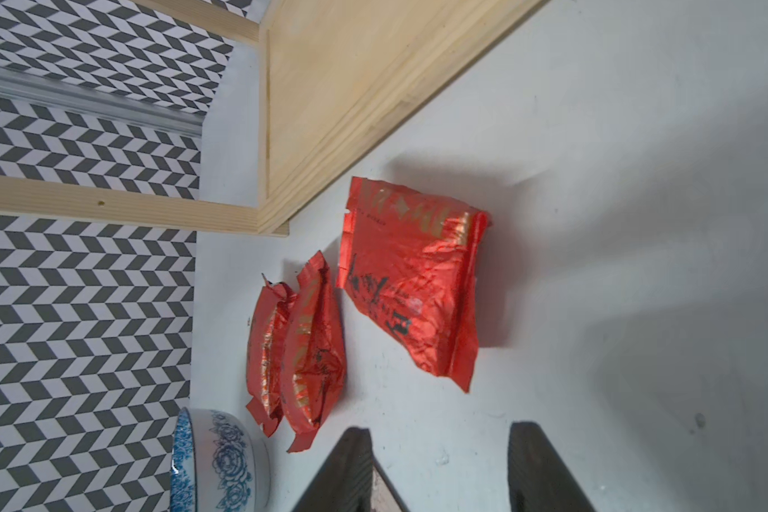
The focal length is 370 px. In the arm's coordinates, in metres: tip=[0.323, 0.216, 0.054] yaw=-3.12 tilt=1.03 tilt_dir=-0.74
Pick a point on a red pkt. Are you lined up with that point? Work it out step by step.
Red pkt: pixel (413, 235)
Going straight down, the gripper lands at: (515, 405)
Offset right in the image ≈ -0.021 m
Offset up in the image ≈ 0.052 m
Image right, in the arm's axes = (cos(yaw), sin(yaw)) = (cos(-3.12), sin(-3.12)) = (-1.000, -0.022)
Image up, in the arm's axes = (-sin(yaw), cos(yaw)) = (0.022, -1.000)
Move = offset right × image right + offset up × image up = -0.021 × (-1.000, -0.022) + 0.052 × (0.022, -1.000) = (0.022, -0.052) m
Target = tip + move = (0.323, 0.216) + (0.022, -0.052) = (0.345, 0.164) m
Length of the move = √(0.022² + (-0.052)²) = 0.056 m
Lined up (within 0.02 m)? 0.056 ≥ 0.02, so no
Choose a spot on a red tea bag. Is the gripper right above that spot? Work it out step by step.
Red tea bag: pixel (275, 302)
Going straight down, the gripper lands at: (515, 405)
Offset right in the image ≈ -0.171 m
Offset up in the image ≈ 0.026 m
Image right, in the arm's axes = (cos(yaw), sin(yaw)) = (cos(-3.12), sin(-3.12)) = (-1.000, -0.022)
Image up, in the arm's axes = (-sin(yaw), cos(yaw)) = (0.022, -1.000)
Move = offset right × image right + offset up × image up = -0.171 × (-1.000, -0.022) + 0.026 × (0.022, -1.000) = (0.172, -0.022) m
Target = tip + move = (0.323, 0.216) + (0.172, -0.022) = (0.495, 0.194) m
Length of the move = √(0.172² + (-0.022)²) = 0.173 m
Lined up (within 0.02 m)? 0.173 ≥ 0.02, so no
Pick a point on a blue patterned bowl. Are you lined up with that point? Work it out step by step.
Blue patterned bowl: pixel (219, 482)
Going straight down, the gripper lands at: (515, 405)
Offset right in the image ≈ -0.213 m
Offset up in the image ≈ -0.084 m
Image right, in the arm's axes = (cos(yaw), sin(yaw)) = (cos(-3.12), sin(-3.12)) = (-1.000, -0.022)
Image up, in the arm's axes = (-sin(yaw), cos(yaw)) = (0.022, -1.000)
Move = offset right × image right + offset up × image up = -0.213 × (-1.000, -0.022) + (-0.084) × (0.022, -1.000) = (0.211, 0.089) m
Target = tip + move = (0.323, 0.216) + (0.211, 0.089) = (0.534, 0.305) m
Length of the move = √(0.211² + 0.089²) = 0.229 m
Lined up (within 0.02 m)? 0.229 ≥ 0.02, so no
